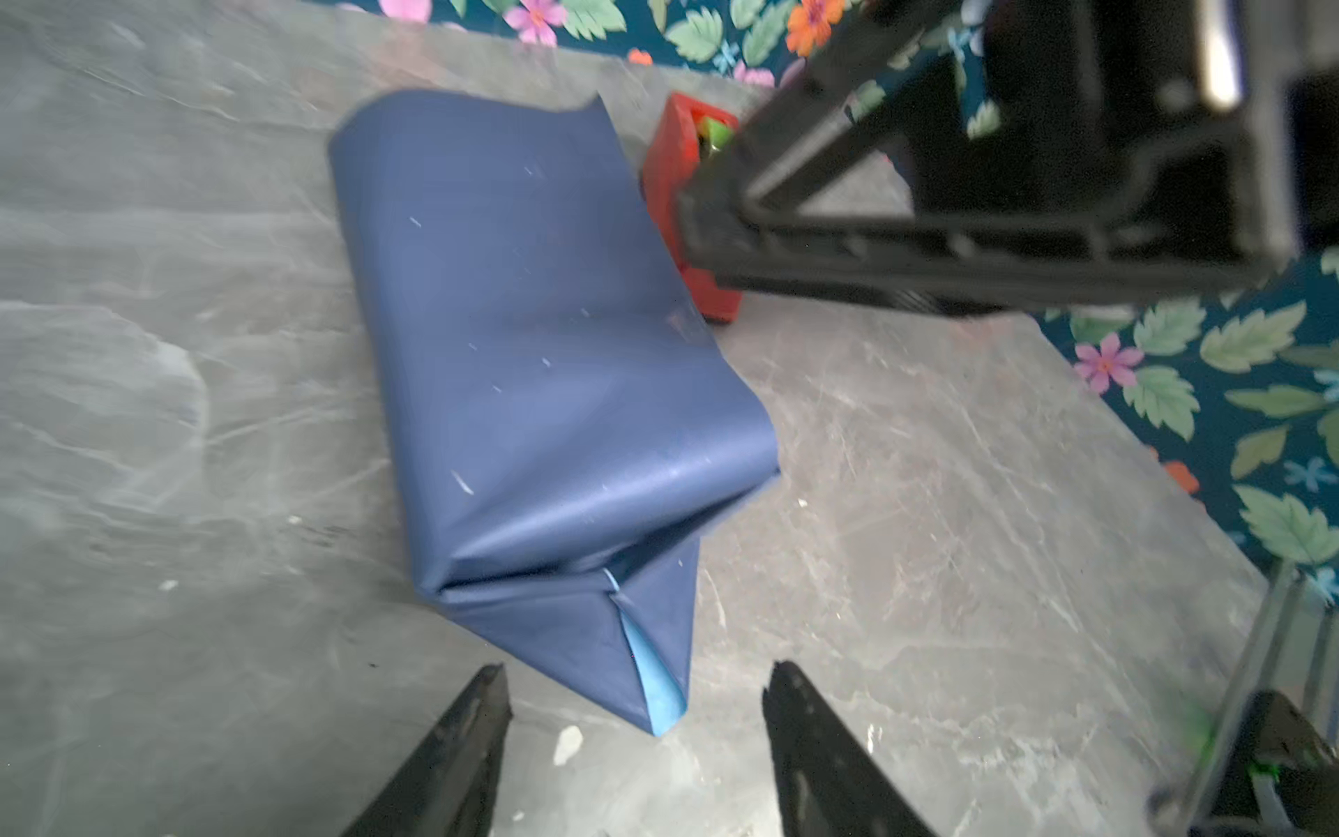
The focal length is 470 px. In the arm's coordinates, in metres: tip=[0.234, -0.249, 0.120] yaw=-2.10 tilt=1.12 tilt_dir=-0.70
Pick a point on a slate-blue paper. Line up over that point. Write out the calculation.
Slate-blue paper: at (583, 437)
Spot straight below the gripper: (540, 738)
Error right in the picture ~ -0.009 m, ignoring height (the point only appears right of the landing spot because of the viewpoint)
Error up in the picture ~ 0.076 m
Picture right, in the arm's axes = (cos(yaw), sin(yaw)) = (cos(-2.10), sin(-2.10)) = (-0.505, -0.863)
Picture up, in the arm's axes = (-sin(yaw), cos(yaw)) = (0.863, -0.505)
Move = error right * picture right + error up * picture up = -0.009 * (-0.505, -0.863) + 0.076 * (0.863, -0.505) = (0.070, -0.031) m
Target = tip + move = (0.234, -0.249) + (0.070, -0.031) = (0.304, -0.280) m
Distance to move = sqrt(0.070**2 + (-0.031)**2) = 0.077 m
Lined up before moving (within 0.02 m)? 0.077 >= 0.02, so no
